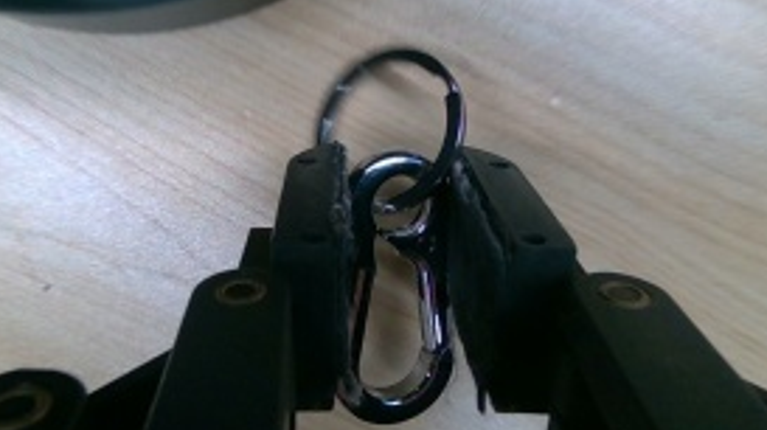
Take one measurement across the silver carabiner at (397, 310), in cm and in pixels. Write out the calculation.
True size ~ 4.3 cm
Edge pixels: (392, 423), (406, 154)
Size in pixels = sqrt((406 - 392)**2 + (423 - 154)**2) = 269 px
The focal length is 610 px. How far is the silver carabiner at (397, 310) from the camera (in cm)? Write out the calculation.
Depth = focal length * true size / size in pixels = 610 * 4.3 / 269 = 9.8 cm
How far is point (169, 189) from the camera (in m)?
0.119
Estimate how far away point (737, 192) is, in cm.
12.1
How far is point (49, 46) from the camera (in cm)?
11.5
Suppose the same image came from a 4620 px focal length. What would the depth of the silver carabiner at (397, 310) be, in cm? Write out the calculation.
Depth = focal length * true size / size in pixels = 4620 * 4.3 / 269 = 73.9 cm
